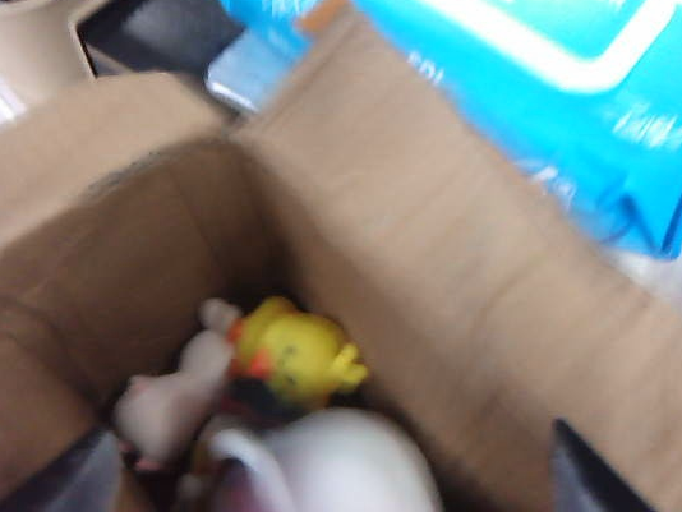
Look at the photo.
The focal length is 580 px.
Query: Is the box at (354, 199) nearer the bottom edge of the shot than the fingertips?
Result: No.
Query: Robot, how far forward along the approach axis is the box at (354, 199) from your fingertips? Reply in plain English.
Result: The approach-axis offset between the TCP and the box at (354, 199) is 91 mm.
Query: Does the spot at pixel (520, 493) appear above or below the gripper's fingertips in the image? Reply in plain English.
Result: In the image, the spot at pixel (520, 493) is below the gripper's fingertips.
